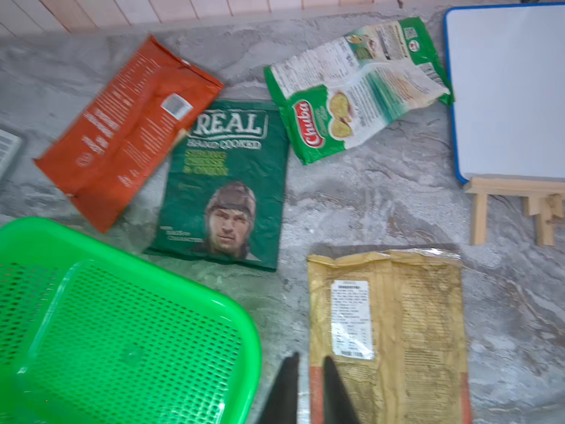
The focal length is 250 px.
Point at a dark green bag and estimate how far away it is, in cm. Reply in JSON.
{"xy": [220, 217], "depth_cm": 38.1}
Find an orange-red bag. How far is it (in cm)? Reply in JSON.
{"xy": [111, 149], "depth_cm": 42.6}
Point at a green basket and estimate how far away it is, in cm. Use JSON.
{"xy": [111, 359], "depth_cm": 36.0}
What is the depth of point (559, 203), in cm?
35.6
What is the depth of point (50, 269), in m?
0.363
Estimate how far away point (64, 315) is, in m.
0.378
